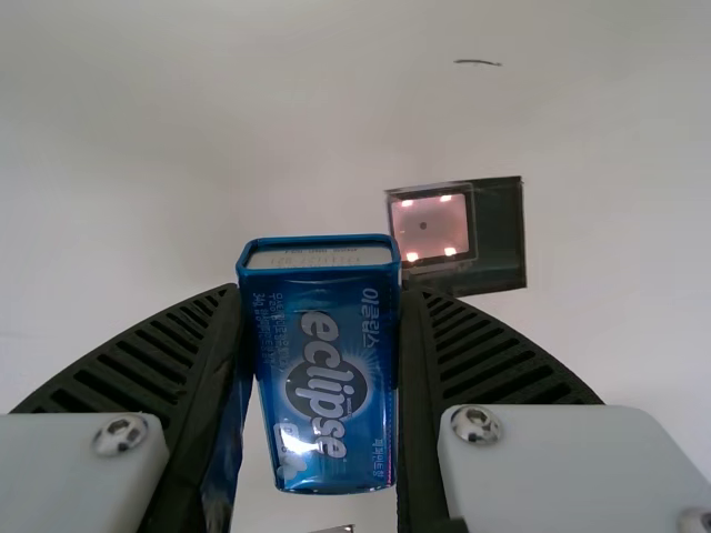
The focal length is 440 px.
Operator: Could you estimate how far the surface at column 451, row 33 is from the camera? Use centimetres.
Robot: Somewhere near 19.8 cm.
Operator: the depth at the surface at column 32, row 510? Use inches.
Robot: About 2.1 in.
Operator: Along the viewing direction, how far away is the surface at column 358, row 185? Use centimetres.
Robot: 20.6 cm, roughly.
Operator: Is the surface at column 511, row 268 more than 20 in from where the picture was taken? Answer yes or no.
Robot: no
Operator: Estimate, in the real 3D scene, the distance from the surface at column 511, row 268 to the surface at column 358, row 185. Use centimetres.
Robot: It comes to 8.8 cm.
